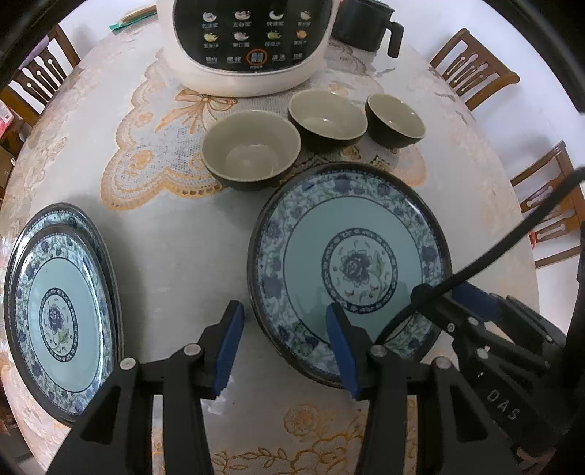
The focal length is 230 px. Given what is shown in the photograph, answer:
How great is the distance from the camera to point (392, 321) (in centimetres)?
13.0

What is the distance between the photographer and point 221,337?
0.283 ft

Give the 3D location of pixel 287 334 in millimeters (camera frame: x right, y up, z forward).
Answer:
(2, -47, 118)

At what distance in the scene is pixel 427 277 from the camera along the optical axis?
14.3 centimetres

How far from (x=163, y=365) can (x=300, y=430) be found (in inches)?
4.07

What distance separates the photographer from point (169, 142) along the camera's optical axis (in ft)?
0.499

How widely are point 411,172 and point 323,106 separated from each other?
101 mm

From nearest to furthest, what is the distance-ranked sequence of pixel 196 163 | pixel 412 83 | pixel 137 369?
1. pixel 137 369
2. pixel 196 163
3. pixel 412 83

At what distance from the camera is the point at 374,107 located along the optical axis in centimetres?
16.1

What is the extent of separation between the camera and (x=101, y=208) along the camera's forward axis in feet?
0.430

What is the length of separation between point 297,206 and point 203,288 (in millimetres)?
77

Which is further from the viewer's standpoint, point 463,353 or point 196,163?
point 196,163

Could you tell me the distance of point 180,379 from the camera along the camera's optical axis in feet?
0.193

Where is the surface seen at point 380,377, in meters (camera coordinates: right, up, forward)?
(0.032, -0.043, 0.061)

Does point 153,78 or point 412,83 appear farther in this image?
point 412,83

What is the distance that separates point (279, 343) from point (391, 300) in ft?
0.267

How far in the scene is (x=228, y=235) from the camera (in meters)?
0.139

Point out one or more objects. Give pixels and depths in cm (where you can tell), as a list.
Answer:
- black cable (512, 234)
- blue-and-white patterned plate (347, 263): 14.0 cm
- cream rice cooker (252, 37)
- black jug (365, 26)
